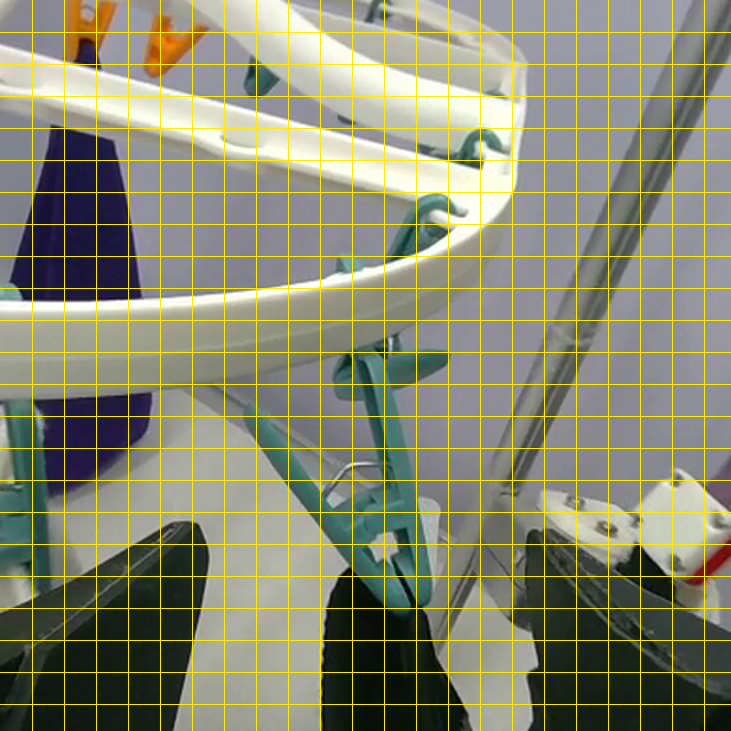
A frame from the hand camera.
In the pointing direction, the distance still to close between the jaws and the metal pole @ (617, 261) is 0.181 m.
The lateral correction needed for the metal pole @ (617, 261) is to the right.
